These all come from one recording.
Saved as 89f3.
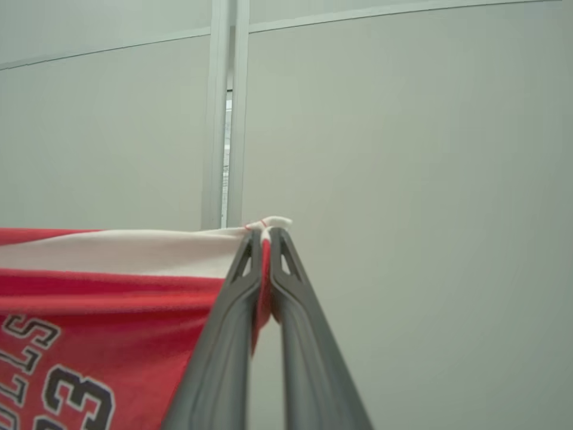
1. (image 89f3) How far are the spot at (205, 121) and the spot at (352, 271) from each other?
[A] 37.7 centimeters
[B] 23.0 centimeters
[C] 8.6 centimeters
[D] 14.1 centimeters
A
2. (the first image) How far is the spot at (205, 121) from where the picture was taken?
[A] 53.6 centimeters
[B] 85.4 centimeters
A
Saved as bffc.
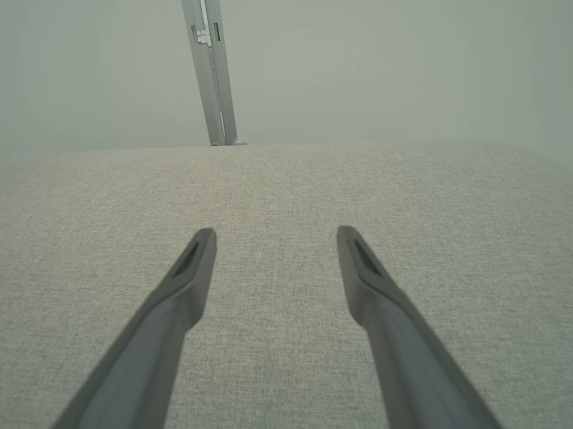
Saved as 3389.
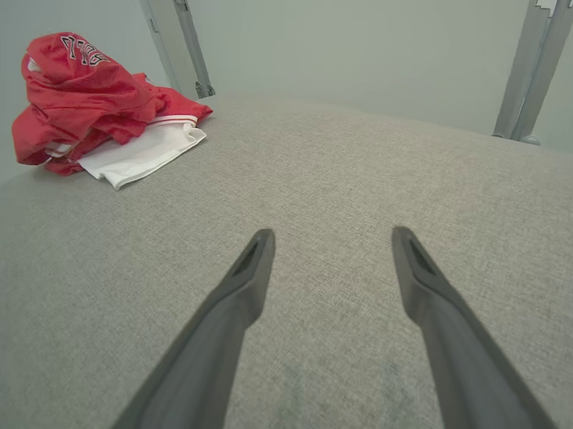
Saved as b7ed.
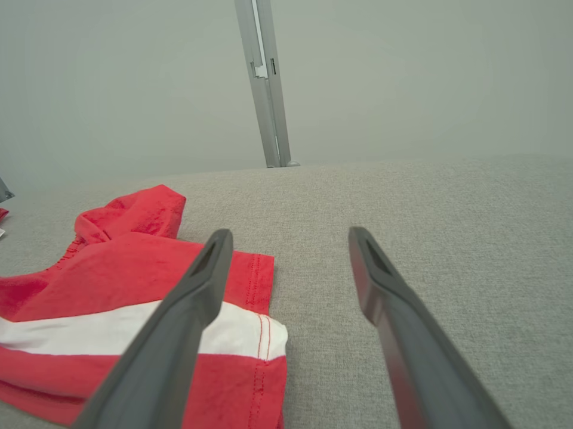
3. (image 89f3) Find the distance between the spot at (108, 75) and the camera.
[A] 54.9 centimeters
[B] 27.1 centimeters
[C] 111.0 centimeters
A
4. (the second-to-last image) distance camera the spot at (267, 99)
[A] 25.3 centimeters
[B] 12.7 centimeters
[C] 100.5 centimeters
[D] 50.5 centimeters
D
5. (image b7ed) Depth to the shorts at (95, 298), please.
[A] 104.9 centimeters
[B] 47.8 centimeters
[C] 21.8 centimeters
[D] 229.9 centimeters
C
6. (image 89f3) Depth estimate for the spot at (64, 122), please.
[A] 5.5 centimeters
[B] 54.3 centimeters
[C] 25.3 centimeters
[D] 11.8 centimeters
B
